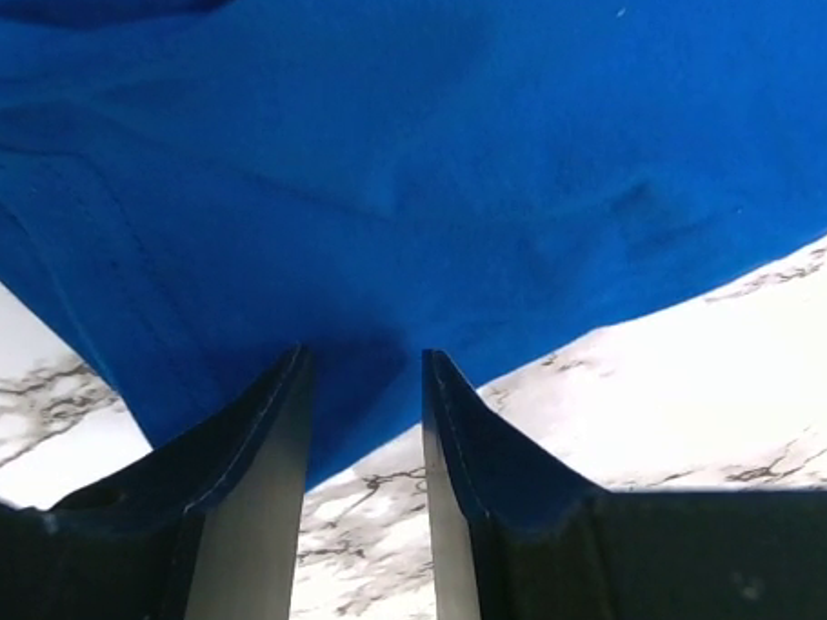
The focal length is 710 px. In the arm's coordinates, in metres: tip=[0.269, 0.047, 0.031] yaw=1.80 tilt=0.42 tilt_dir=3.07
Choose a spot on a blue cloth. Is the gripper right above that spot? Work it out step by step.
Blue cloth: at (375, 95)
Where the gripper would land: (362, 336)
Error right in the image ~ 0.004 m
Error up in the image ~ 0.054 m
Image right, in the arm's axes = (cos(yaw), sin(yaw)) = (cos(1.80), sin(1.80)) = (-0.227, 0.974)
Image up, in the arm's axes = (-sin(yaw), cos(yaw)) = (-0.974, -0.227)
Move = error right * image right + error up * image up = 0.004 * (-0.227, 0.974) + 0.054 * (-0.974, -0.227) = (-0.054, -0.008) m
Goal = tip + move = (0.269, 0.047) + (-0.054, -0.008) = (0.215, 0.039) m
Distance to move = sqrt((-0.054)**2 + (-0.008)**2) = 0.055 m
Lined up (within 0.02 m)? 0.055 >= 0.02, so no
